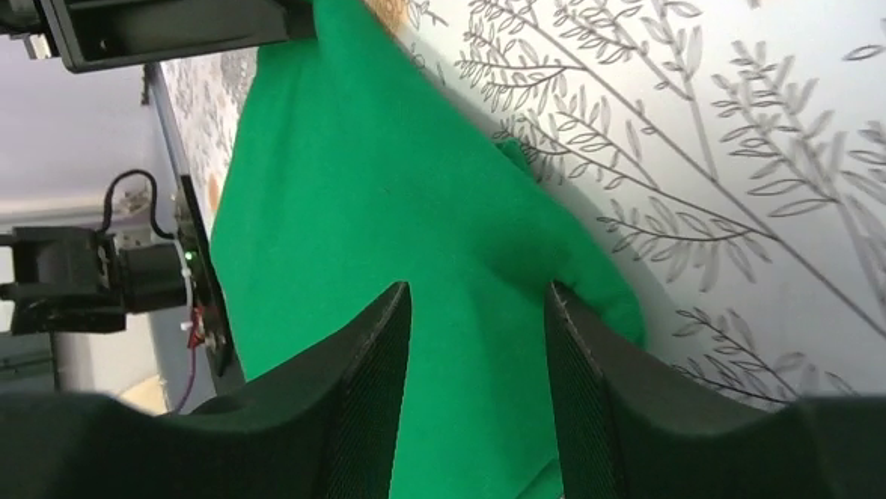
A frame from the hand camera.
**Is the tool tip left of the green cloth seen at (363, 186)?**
No.

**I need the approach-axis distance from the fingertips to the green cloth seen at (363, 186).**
6.4 cm.

